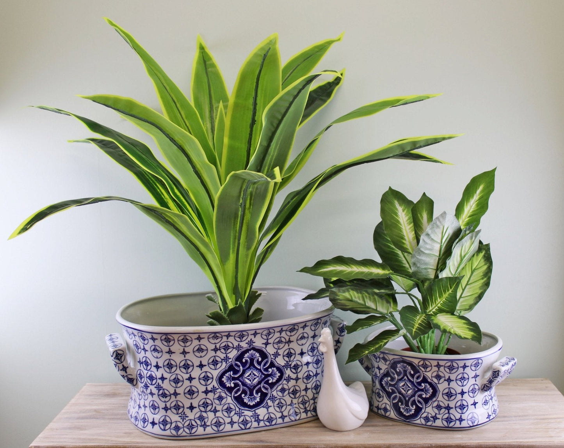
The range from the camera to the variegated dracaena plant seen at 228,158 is 110.1 cm.
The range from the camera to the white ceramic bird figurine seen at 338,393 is 107.9 cm.
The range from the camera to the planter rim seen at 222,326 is 104.8 cm.
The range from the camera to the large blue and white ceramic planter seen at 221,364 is 105.4 cm.
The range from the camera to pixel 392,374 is 110.5 cm.
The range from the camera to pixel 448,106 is 130.6 cm.
